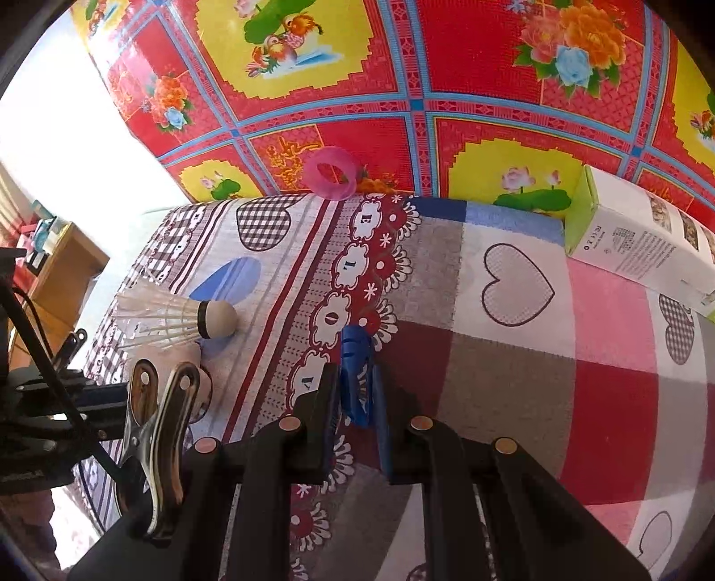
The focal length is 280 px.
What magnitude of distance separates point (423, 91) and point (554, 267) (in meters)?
0.134

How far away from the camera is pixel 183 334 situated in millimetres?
154

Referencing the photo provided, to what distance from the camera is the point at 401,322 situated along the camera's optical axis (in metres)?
0.152

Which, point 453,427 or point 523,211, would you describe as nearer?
point 453,427

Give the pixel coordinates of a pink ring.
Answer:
(331, 172)

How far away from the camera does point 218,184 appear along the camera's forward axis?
0.825 feet

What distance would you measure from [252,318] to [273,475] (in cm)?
13.5

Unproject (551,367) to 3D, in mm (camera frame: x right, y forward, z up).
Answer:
(102, 117, -35)

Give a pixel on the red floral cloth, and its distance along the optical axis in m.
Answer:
(402, 90), 0.125 m

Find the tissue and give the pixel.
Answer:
(188, 358)

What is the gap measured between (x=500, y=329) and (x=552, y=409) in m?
0.053

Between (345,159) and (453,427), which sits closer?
(453,427)

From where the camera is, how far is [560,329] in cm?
12.4

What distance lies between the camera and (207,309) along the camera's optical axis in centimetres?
15.9

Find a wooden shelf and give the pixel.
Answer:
(58, 268)

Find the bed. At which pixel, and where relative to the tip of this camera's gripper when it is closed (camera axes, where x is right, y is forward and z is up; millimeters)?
(514, 358), offset (80, -4, 7)

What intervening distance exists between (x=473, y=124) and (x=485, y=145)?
0.017m

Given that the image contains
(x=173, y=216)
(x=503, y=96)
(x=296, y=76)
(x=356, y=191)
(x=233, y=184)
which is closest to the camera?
(x=503, y=96)

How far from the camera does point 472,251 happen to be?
16.2cm

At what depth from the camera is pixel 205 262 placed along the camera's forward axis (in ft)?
0.733

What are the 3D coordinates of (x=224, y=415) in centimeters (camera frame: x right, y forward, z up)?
(-8.3, 14.8, -7.1)

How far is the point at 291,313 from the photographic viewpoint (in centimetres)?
17.2
